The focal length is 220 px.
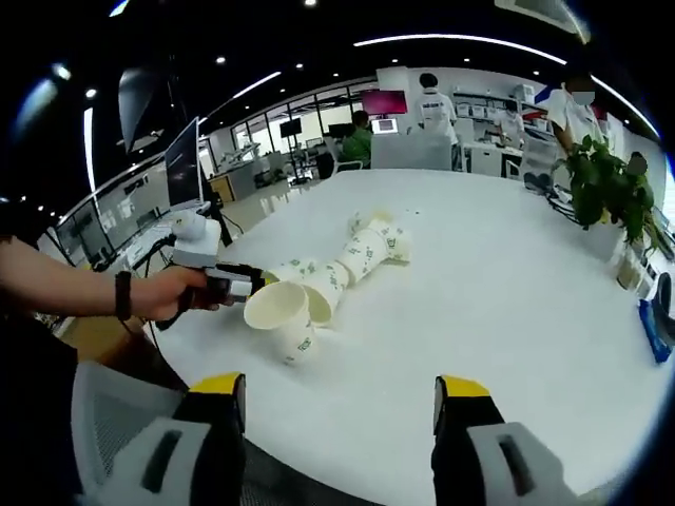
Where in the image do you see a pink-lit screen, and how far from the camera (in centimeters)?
(391, 101), 224.7 centimeters

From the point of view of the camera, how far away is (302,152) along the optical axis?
15.348ft

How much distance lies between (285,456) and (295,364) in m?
0.125

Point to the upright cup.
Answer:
[283, 316]

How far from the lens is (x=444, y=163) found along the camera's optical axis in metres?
0.942

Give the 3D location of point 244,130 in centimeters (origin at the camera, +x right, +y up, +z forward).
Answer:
(-265.0, 397.8, 490.7)

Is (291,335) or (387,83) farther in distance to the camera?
(387,83)

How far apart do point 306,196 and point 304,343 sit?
755mm

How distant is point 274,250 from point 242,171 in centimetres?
464.9

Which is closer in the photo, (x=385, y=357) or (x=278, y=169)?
(x=385, y=357)

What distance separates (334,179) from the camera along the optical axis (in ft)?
3.455

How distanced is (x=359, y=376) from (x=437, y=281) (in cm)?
20.5

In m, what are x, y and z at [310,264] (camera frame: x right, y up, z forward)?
(-0.046, 0.012, 0.364)

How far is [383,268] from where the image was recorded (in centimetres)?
40.1

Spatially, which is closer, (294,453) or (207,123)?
(294,453)

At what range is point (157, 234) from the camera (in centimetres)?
44.3

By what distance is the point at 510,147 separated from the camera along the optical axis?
229.2 centimetres

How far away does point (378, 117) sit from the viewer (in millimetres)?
2476

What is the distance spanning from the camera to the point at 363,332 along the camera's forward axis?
29.5cm
